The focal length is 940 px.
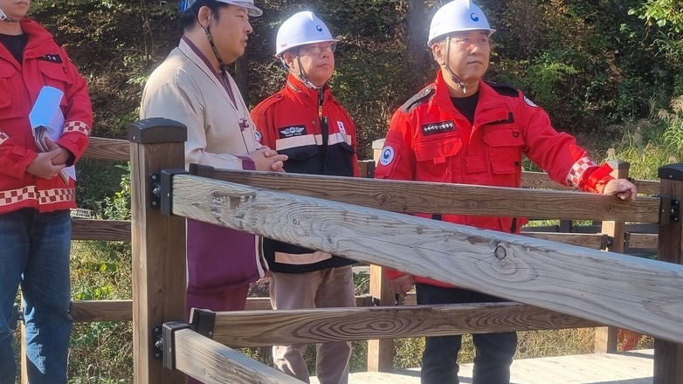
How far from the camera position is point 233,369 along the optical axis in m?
2.21

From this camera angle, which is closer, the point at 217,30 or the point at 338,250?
the point at 338,250

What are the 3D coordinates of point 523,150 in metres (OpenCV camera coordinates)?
(0.72, -0.16, 3.73)

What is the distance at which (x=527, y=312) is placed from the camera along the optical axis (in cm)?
329

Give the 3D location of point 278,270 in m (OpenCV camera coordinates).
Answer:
(-0.25, 0.32, 3.78)

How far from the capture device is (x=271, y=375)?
7.01ft

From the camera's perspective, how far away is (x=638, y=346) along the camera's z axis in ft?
24.1

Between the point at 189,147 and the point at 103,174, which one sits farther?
the point at 103,174

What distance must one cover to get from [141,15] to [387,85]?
18.1ft

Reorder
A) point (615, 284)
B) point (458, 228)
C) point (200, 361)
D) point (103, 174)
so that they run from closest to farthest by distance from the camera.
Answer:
point (615, 284), point (458, 228), point (200, 361), point (103, 174)

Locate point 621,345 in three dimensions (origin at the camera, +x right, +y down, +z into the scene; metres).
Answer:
(2.03, 1.11, 6.76)

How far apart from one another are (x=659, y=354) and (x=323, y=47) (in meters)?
1.77

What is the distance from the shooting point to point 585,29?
19.4 m

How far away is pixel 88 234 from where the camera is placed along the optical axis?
462 centimetres

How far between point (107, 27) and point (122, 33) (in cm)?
66

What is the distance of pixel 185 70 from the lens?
3.15 meters

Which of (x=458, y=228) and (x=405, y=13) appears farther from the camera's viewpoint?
(x=405, y=13)

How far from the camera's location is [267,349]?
7926 mm

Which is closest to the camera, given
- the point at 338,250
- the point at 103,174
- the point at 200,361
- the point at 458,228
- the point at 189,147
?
the point at 458,228

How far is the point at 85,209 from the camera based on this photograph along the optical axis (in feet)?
50.2

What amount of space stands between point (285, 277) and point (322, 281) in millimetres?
188

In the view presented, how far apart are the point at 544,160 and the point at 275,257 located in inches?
44.1

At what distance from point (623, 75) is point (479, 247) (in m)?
18.7
